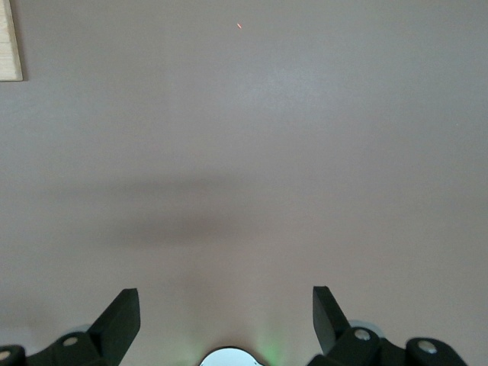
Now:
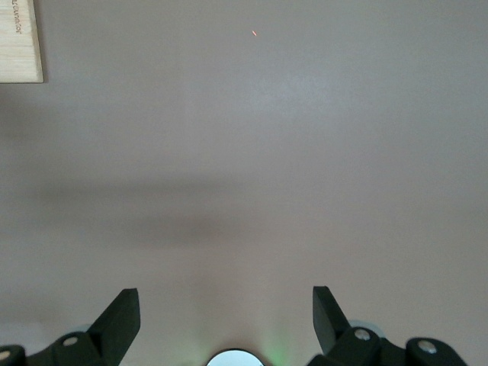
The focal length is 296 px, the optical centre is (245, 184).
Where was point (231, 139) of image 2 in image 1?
[219, 135]
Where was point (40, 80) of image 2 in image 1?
[20, 78]
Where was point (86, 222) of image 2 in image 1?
[73, 223]
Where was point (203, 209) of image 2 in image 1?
[192, 207]
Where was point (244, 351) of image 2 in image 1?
[238, 349]
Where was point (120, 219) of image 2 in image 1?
[107, 220]
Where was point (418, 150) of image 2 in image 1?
[409, 142]
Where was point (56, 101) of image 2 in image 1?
[38, 100]
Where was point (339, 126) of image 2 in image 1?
[328, 120]
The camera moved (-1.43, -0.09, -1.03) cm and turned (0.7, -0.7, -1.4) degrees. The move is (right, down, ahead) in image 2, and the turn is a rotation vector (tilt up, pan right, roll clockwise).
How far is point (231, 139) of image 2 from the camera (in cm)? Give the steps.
In image 1: (219, 135)
Lens distortion: small
Corrected for the turn = (219, 135) rotated by (-0.7, 0.7, 1.4) degrees = (224, 138)
Shift in x = 224 - 231 = -7 px, too small to triangulate
Depth by eye ≈ 59.9 cm
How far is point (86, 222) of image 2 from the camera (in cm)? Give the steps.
In image 1: (73, 223)
Lens distortion: small
Corrected for the turn = (73, 223) rotated by (-0.7, 0.7, 1.4) degrees = (77, 222)
Shift in x = 77 - 86 = -9 px, too small to triangulate
Depth by eye ≈ 63.0 cm
